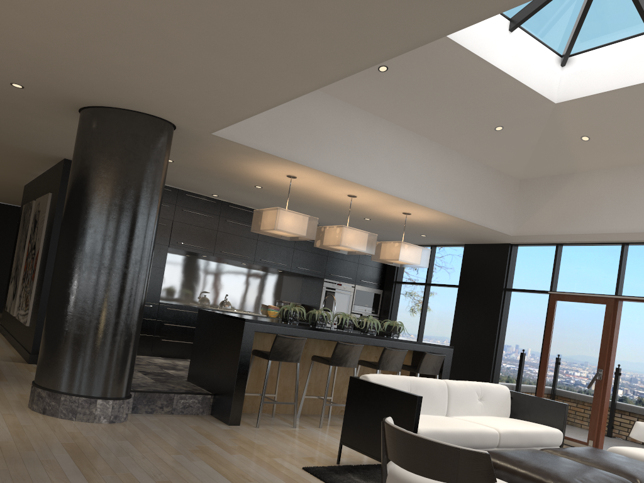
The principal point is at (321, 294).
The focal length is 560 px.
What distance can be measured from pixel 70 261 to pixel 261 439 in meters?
2.33

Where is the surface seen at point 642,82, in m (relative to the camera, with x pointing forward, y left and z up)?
(5.40, -3.12, 2.07)

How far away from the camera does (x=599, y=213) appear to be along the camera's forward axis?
6.90m

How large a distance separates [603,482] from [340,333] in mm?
3205

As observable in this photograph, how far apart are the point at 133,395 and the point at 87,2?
3.48 metres

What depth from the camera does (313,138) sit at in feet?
19.2

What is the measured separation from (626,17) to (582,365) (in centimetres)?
415

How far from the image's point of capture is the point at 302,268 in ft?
31.3

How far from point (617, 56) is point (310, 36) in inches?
160

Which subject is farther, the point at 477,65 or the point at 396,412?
the point at 477,65

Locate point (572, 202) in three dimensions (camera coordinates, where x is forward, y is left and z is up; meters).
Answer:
(7.21, -3.25, 1.19)

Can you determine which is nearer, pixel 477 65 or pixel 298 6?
pixel 298 6

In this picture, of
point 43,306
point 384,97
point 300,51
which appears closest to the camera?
point 300,51

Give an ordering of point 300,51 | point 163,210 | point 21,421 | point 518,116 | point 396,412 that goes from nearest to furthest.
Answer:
1. point 300,51
2. point 396,412
3. point 21,421
4. point 518,116
5. point 163,210

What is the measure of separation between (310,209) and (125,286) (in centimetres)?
395

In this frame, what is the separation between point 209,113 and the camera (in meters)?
4.62

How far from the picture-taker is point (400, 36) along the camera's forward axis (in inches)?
115

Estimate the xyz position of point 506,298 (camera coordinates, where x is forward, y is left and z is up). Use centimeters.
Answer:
(852, -283, -6)

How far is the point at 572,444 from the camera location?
23.9 ft

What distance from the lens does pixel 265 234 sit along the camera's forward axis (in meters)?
6.53

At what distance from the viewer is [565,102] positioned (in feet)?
20.0

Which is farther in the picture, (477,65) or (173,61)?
(477,65)

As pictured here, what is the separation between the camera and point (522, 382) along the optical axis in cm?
811
